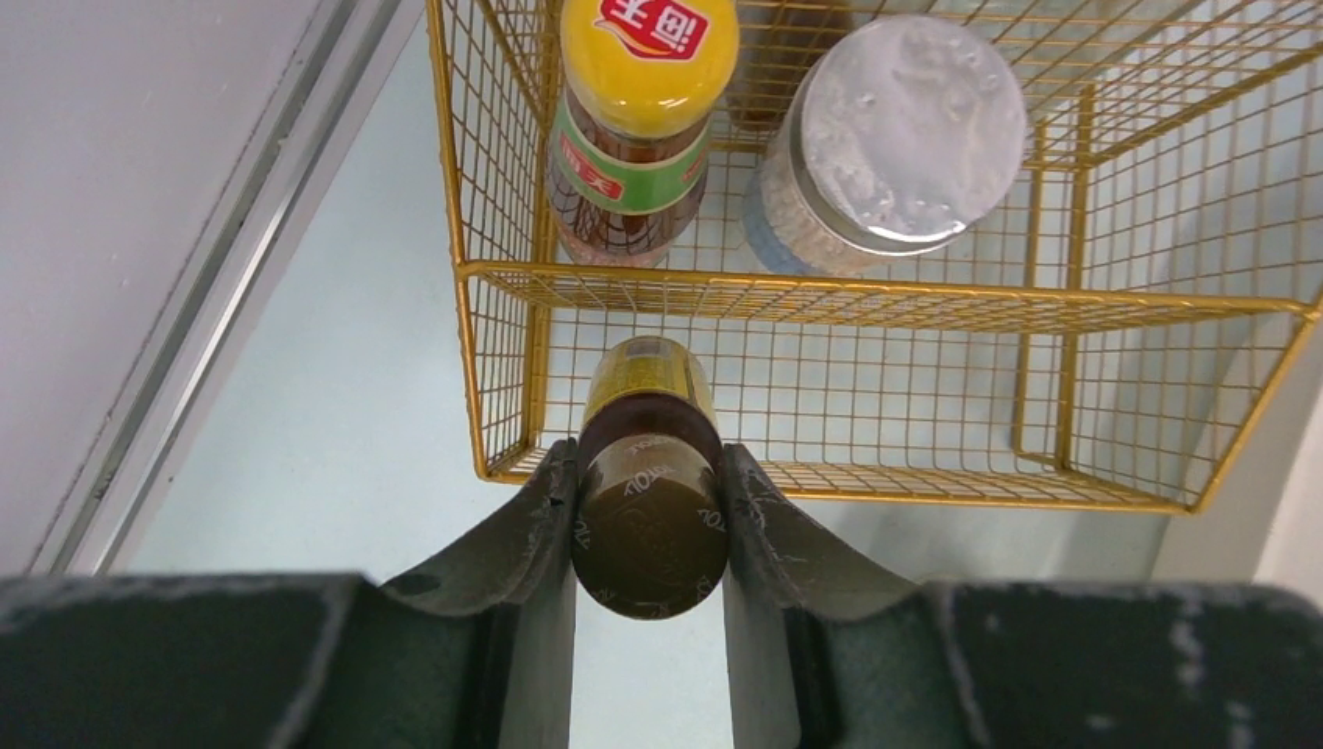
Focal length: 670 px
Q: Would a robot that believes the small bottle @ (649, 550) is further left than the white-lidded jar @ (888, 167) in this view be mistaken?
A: no
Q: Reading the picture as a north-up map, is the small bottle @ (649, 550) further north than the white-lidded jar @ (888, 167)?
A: no
